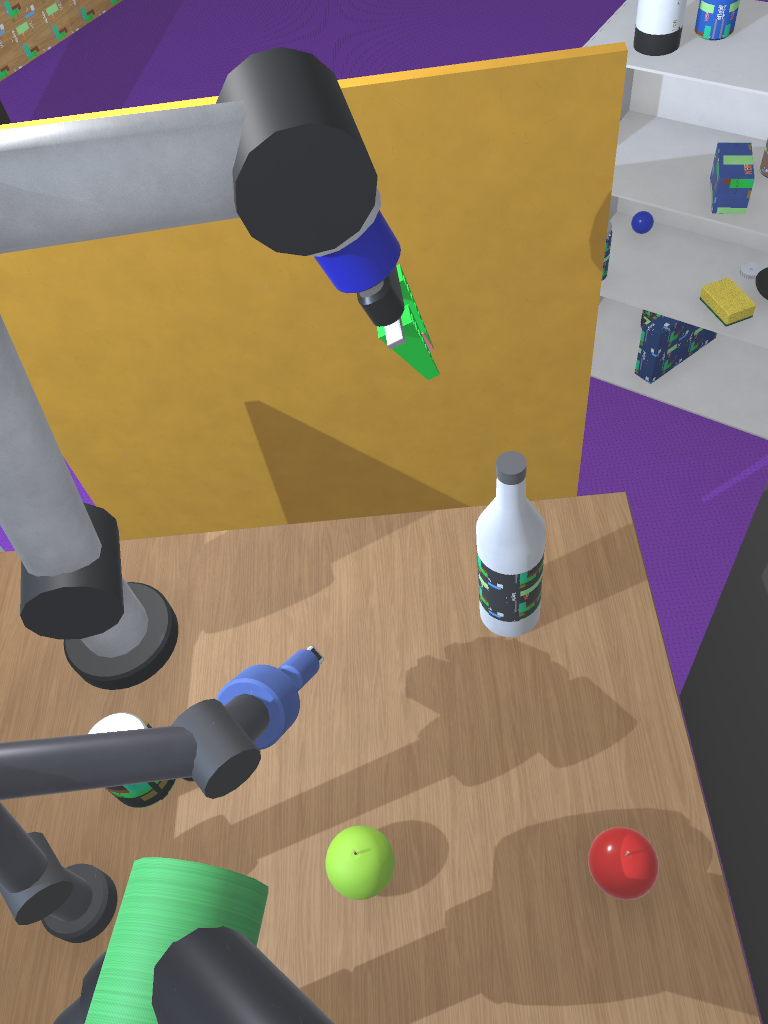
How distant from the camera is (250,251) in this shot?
119.1 centimetres

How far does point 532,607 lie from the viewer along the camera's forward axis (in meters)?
1.025

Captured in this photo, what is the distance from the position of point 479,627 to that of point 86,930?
55.4cm

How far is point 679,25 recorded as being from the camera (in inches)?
63.76

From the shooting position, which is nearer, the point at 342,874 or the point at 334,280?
the point at 334,280

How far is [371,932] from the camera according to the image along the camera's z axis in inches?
35.06

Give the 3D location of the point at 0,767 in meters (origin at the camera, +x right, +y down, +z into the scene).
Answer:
(-0.294, 0.196, 0.656)

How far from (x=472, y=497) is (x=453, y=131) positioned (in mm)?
764

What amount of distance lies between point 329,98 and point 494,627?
64.6 centimetres

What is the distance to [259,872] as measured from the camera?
938 millimetres

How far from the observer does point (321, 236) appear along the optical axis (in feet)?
2.206

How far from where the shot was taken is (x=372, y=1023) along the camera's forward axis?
84.3cm

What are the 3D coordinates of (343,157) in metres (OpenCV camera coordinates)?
(-0.030, -0.259, 0.624)

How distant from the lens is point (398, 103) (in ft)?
3.369

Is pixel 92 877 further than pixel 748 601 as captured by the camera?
No

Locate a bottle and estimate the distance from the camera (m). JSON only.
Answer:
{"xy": [510, 553], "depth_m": 0.916}

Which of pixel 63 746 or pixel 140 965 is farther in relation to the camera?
pixel 63 746

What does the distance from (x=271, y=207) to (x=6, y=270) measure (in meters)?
0.724
